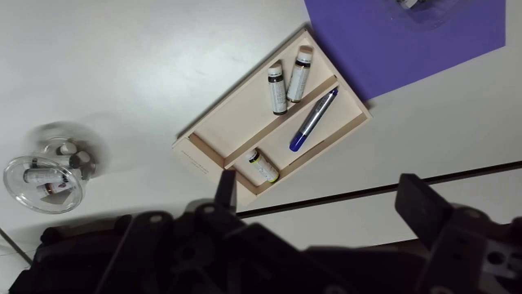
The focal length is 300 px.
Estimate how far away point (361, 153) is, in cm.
55.1
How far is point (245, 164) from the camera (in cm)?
55.3
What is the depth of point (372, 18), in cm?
42.8
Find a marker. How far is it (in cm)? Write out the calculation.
Pixel: (313, 119)
Opposite edges: (290, 150), (334, 88)
Span in the image = sqrt((334 - 290)^2 + (150 - 88)^2) = 76 px
Physical span ≈ 12.6 cm
Distance from the camera = focal length * physical span / span in the image = 300 * 12.6 / 76 = 49.7 cm
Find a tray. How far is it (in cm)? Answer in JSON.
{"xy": [230, 127], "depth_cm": 51.2}
